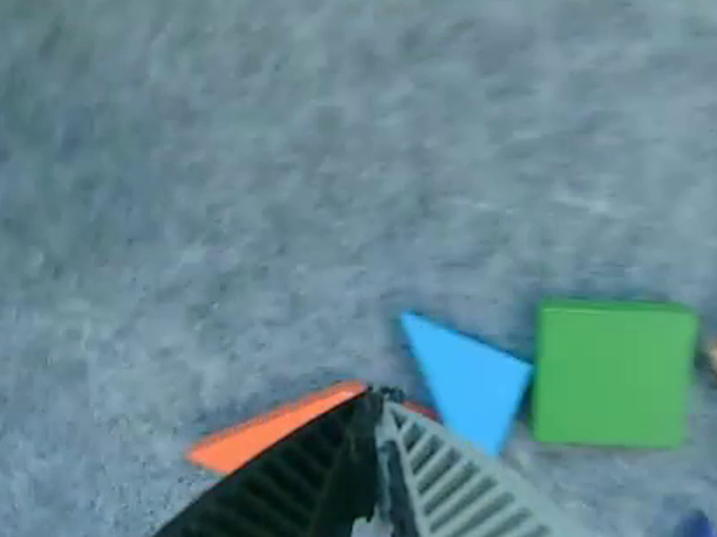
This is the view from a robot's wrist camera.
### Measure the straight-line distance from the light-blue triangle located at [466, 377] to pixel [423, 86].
6.7 centimetres.

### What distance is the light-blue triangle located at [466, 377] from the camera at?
18.2 centimetres.

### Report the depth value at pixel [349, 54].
18.0 centimetres.

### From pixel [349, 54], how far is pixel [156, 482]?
12.4 centimetres.

